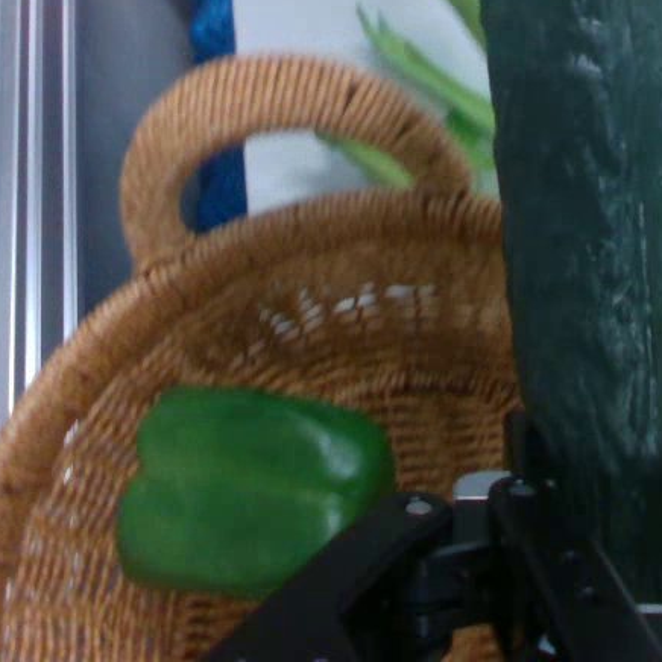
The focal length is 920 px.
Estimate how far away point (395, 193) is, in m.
0.280
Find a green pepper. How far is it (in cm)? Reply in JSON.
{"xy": [248, 488], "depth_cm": 27.5}
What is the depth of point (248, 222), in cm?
29.0
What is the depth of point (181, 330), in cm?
31.1
